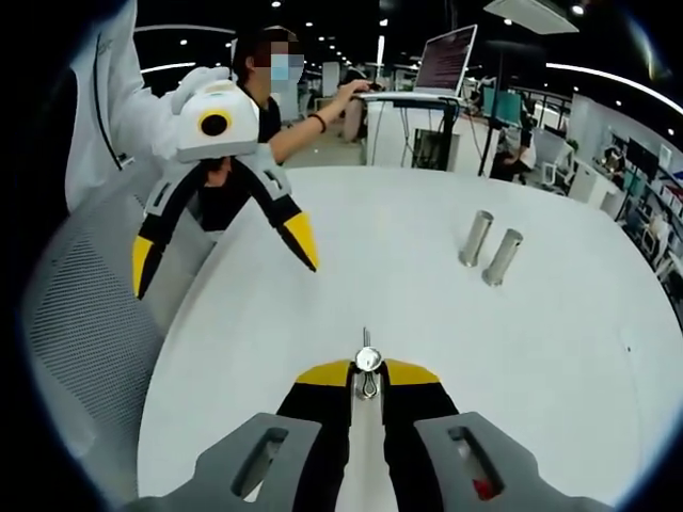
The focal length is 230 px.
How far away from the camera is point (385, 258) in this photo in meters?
0.25

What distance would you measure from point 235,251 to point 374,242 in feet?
0.57

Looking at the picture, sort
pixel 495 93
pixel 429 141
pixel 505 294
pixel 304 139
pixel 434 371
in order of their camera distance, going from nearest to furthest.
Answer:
pixel 434 371 < pixel 505 294 < pixel 304 139 < pixel 495 93 < pixel 429 141

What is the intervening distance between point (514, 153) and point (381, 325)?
2272 millimetres

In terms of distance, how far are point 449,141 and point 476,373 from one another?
0.76 m

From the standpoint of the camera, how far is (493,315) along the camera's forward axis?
18.9 centimetres

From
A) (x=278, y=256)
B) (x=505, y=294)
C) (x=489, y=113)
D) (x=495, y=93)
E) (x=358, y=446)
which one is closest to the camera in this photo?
(x=358, y=446)

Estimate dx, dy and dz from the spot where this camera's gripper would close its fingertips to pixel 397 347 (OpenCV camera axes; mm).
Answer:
(30, 8, 46)

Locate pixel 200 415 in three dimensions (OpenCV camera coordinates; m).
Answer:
(-0.123, 0.122, 0.115)

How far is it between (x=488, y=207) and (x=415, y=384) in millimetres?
373

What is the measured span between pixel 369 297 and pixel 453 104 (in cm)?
51.6

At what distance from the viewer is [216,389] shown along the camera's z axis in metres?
0.14

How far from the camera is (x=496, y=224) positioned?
30.8 centimetres

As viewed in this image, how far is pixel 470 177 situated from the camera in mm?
453

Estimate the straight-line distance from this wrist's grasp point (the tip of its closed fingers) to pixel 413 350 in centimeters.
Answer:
6.2

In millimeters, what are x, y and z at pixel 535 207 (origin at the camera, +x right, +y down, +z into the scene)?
(391, -116, 369)

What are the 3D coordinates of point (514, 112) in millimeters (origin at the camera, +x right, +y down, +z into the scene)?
(1145, -1066, 1056)

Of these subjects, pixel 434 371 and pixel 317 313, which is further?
pixel 317 313

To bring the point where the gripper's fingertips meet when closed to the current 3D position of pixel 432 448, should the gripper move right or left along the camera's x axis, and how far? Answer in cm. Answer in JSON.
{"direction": "right", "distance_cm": 1.6}

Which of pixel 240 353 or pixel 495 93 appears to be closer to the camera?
pixel 240 353

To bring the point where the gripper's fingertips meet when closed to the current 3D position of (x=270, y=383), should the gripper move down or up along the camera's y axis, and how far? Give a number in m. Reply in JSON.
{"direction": "down", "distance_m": 0.032}

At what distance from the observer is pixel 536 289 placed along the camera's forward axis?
208 mm

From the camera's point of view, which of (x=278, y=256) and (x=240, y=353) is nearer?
(x=240, y=353)

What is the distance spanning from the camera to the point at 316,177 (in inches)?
16.61

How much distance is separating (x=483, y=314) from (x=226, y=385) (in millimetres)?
238

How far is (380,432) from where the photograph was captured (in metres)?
0.12

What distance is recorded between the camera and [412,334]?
0.18 metres
